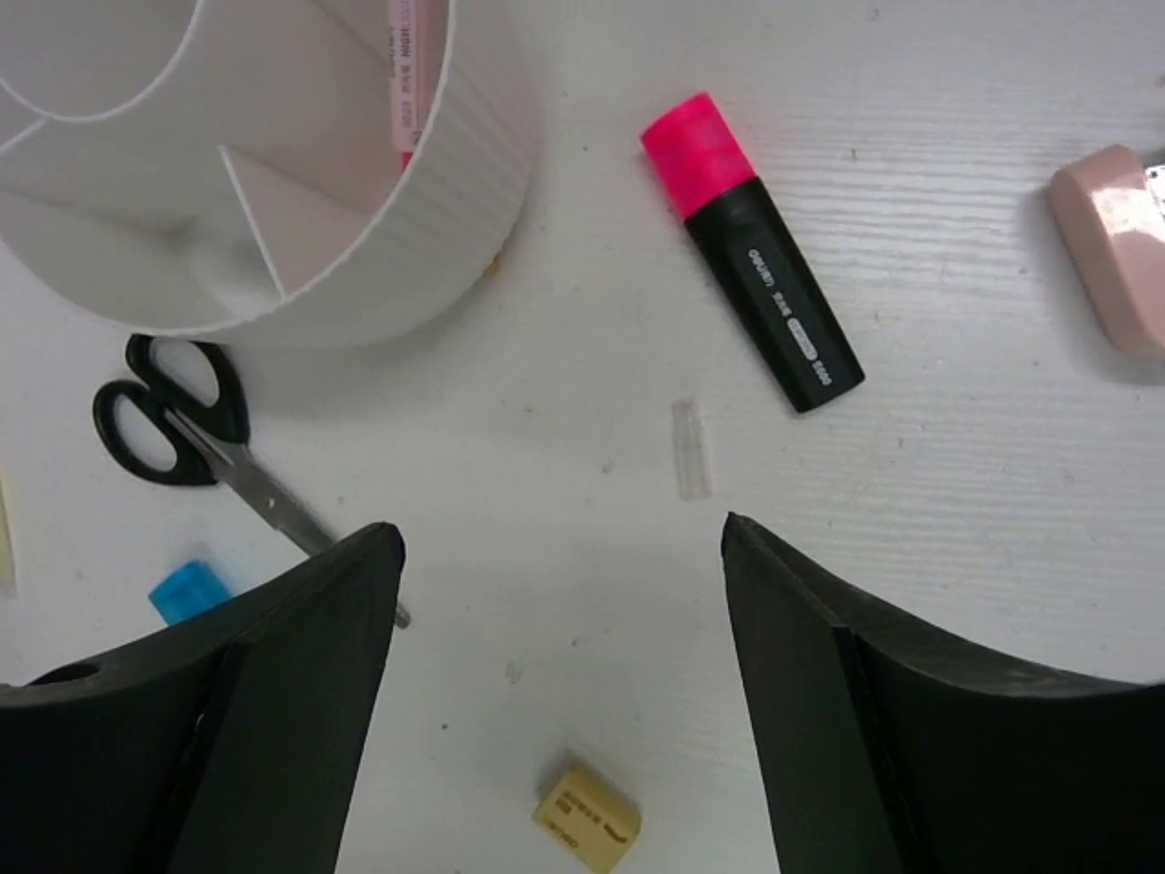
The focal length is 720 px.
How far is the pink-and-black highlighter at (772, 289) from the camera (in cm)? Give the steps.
Actual size ≈ 10.4 cm
Endpoints: (671, 112), (834, 398)
Size in pixels = sqrt((834 - 671)^2 + (398 - 112)^2) = 329 px
Distance from the camera = focal length * actual size / size in pixels = 720 * 10.4 / 329 = 22.8 cm
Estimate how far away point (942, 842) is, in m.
0.063
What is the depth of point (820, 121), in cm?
23.1
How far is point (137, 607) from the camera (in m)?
0.298
